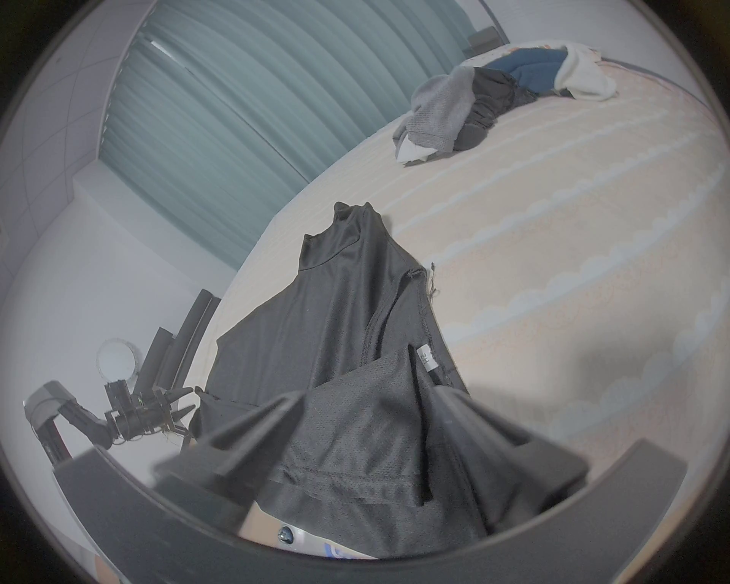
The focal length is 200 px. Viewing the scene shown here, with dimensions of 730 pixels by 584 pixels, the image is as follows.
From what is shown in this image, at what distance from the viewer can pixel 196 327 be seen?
176.2 centimetres

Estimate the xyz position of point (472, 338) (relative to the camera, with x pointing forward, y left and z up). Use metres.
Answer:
(0.122, -0.073, -0.031)

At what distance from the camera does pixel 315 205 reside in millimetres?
656

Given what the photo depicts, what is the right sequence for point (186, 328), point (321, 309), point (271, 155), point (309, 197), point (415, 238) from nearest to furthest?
point (415, 238) → point (321, 309) → point (309, 197) → point (271, 155) → point (186, 328)

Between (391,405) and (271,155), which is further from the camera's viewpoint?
(271,155)

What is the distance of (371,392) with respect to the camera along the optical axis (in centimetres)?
12.7

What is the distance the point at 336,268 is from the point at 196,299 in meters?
2.48

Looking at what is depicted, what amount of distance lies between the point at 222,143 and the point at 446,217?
1931 mm

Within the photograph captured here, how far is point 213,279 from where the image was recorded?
2079 mm

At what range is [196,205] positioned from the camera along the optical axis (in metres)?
1.56

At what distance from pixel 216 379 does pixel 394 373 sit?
468mm

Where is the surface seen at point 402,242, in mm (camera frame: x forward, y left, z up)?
(228, -45, 59)

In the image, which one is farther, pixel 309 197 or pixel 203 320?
pixel 203 320

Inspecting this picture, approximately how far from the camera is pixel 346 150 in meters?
1.26

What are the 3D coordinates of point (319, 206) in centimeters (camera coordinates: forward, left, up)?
(59.0, 14.3, 27.3)

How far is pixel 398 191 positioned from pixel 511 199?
0.19 meters

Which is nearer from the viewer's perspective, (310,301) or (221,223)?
(310,301)

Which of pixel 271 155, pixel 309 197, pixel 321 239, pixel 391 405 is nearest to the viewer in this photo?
pixel 391 405

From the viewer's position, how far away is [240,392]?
27.4cm

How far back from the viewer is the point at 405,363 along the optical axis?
12.9 centimetres

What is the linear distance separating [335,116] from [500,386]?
1.61 meters

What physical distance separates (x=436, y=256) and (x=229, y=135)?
1.90 metres

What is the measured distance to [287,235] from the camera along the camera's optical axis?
65.8cm
